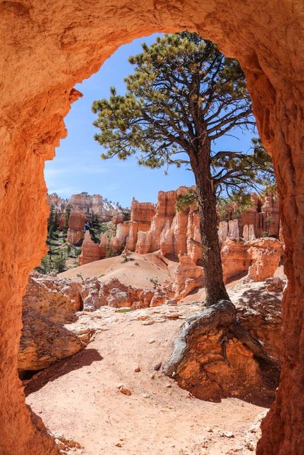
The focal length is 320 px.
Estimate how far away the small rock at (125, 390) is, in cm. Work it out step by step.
Endpoints: (117, 386), (131, 394)
Actual size ≈ 28.3 cm
Size in the image = √((131 - 117)² + (394 - 386)²) = 16 px
Depth = focal length · actual size / size in the image = 320 · 28.3 / 16 = 566.0 cm
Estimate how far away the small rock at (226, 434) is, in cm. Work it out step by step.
Endpoints: (220, 434), (234, 435)
Actual size ≈ 19.6 cm
Size in the image = √((234 - 220)² + (435 - 434)²) = 14 px
Depth = focal length · actual size / size in the image = 320 · 19.6 / 14 = 448.0 cm
